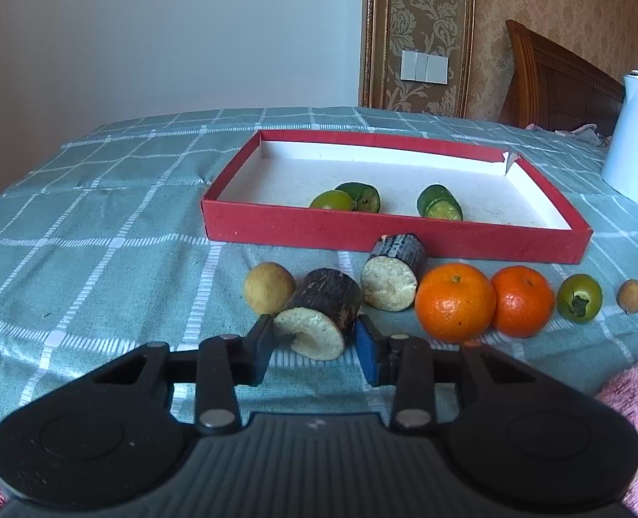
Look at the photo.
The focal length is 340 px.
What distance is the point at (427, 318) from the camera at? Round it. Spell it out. Sixteen centimetres.
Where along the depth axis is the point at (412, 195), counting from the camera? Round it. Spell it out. Thirty-one centimetres.
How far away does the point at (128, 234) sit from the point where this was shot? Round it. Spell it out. Twenty-four centimetres.
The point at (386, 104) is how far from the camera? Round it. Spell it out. Eighty-six centimetres.
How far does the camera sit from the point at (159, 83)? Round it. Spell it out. Seventy centimetres.
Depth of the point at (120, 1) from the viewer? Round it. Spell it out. Fifty-three centimetres.
